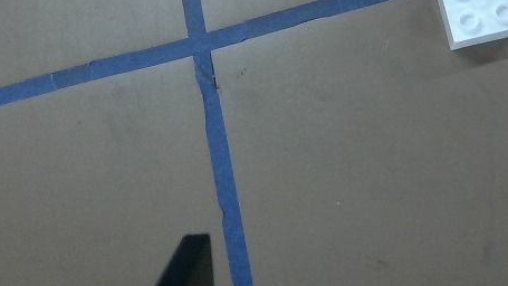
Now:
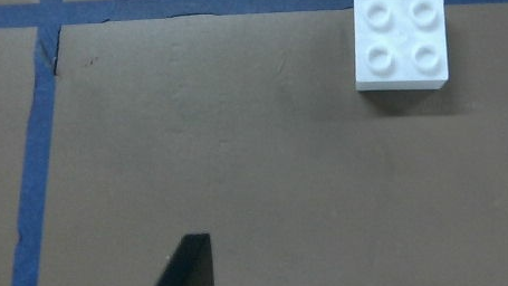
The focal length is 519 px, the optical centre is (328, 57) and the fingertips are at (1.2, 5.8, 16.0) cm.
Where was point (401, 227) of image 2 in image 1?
out of view
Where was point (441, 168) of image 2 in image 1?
out of view
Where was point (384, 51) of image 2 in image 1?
[471, 15]
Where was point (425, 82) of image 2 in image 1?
out of view
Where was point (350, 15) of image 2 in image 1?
out of view
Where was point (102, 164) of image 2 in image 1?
[270, 147]
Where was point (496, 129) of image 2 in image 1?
out of view
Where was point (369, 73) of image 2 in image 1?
[463, 34]
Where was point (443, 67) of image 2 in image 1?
out of view
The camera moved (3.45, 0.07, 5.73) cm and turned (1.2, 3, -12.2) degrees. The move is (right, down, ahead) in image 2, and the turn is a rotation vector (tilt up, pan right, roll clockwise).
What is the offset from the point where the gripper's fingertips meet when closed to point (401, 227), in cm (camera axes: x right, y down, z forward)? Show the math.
In image 1: out of view, so can't triangulate
Depth ≈ 18.5 cm
Right of the camera = (x − centre x) × depth / focal length = (401 − 328) × 18.5 / 519 = 2.6 cm
Down from the camera = (y − centre y) × depth / focal length = (227 − 57) × 18.5 / 519 = 6.1 cm
Offset = (right, down, depth) − fingertips = (2.6, 6.1, 18.5) − (1.2, 5.8, 16.0) = (1.4, 0.3, 2.5) cm
Between the fingers? no
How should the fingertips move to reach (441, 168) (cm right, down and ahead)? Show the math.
In image 1: out of view, so can't triangulate
Depth ≈ 18.9 cm
Right of the camera = (x − centre x) × depth / focal length = (441 − 328) × 18.9 / 519 = 4.1 cm
Down from the camera = (y − centre y) × depth / focal length = (168 − 57) × 18.9 / 519 = 4.0 cm
Offset = (right, down, depth) − fingertips = (4.1, 4.0, 18.9) − (1.2, 5.8, 16.0) = (2.9, -1.8, 2.9) cm
Between the fingers? no
